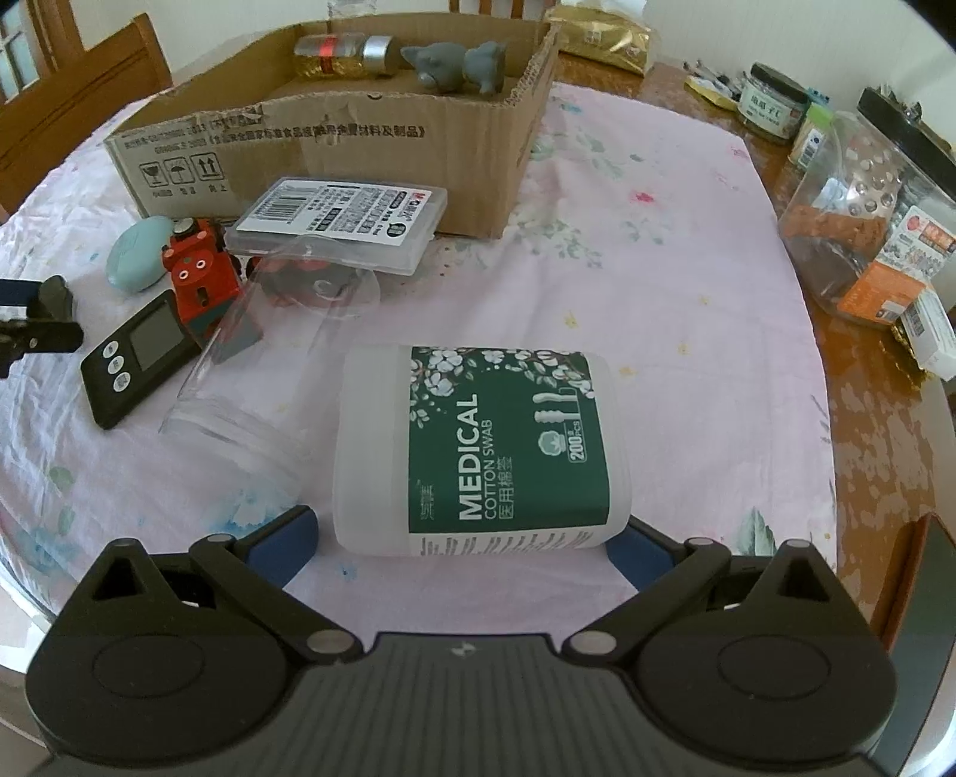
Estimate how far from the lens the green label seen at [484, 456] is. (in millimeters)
Estimated at 116 millimeters.
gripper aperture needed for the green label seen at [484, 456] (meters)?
It measures about 0.053 meters.
